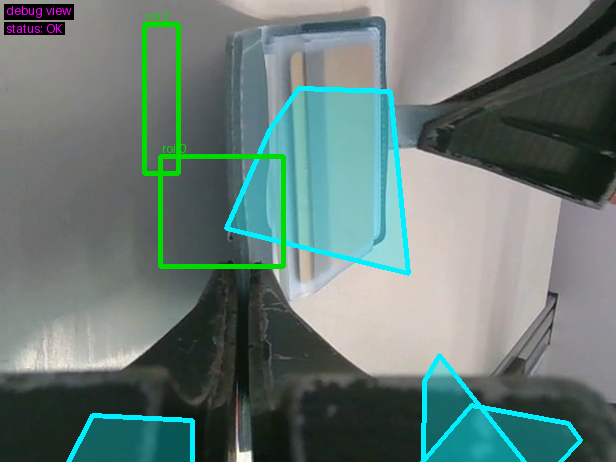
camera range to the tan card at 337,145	22 centimeters
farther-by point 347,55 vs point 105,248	7 centimeters
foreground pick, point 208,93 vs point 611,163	Point 208,93
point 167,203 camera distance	15 centimeters
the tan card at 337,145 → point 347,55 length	4 centimeters
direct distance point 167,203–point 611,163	18 centimeters
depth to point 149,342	16 centimeters
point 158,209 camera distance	15 centimeters
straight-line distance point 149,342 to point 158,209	4 centimeters
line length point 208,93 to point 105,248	6 centimeters
